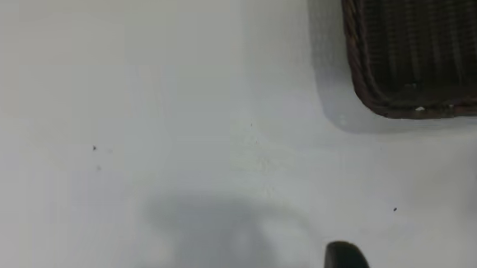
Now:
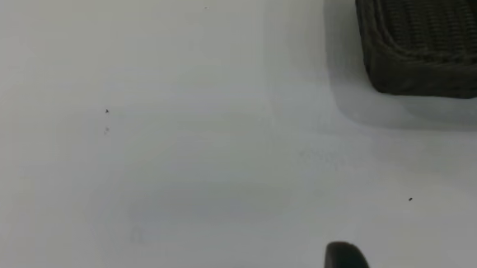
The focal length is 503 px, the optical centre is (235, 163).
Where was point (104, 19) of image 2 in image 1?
[68, 33]
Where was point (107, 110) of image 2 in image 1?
[94, 147]
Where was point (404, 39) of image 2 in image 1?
[393, 28]
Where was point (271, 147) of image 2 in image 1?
[261, 169]
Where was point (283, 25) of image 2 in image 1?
[263, 17]
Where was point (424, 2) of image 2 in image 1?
out of view
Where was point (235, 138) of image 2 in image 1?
[225, 163]
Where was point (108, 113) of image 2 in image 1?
[96, 150]
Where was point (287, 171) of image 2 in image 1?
[278, 193]
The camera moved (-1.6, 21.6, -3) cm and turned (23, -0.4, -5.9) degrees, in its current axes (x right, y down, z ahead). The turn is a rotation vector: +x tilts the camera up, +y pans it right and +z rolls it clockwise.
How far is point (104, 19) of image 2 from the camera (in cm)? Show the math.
Match in image 1: (68, 33)
Lens distortion: small
Without the rotation = (68, 33) rotated by (-23, 0.4, 5.9) degrees = (80, 222)
Parallax in y = 222 - 19 = 203 px
Pixels from centre = 222 - 163 = 59 px
Depth = (focal length * move down - pixels from centre * move ahead) / parallax = (503 * 21.6 - 59 * (-3)) / 203 = (10864.8 - (-177)) / 203 = 11041.8 / 203 = 54.4 cm
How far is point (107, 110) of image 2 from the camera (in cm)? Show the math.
Match in image 1: (94, 147)
Lens distortion: small
Without the rotation = (94, 147) rotated by (-23, 0.4, 5.9) degrees = (80, 341)
Parallax in y = 341 - 110 = 231 px
Pixels from centre = 341 - 163 = 178 px
Depth = (focal length * move down - pixels from centre * move ahead) / parallax = (503 * 21.6 - 178 * (-3)) / 231 = (10864.8 - (-534)) / 231 = 11398.8 / 231 = 49.3 cm
